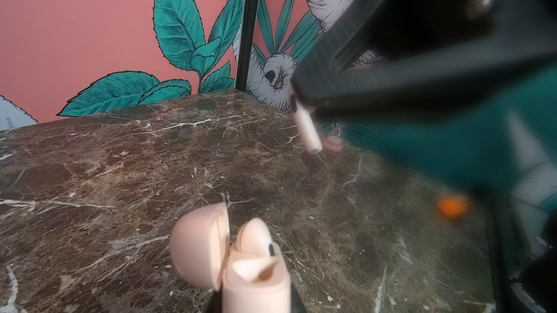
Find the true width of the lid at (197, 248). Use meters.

0.019

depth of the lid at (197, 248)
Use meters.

0.070

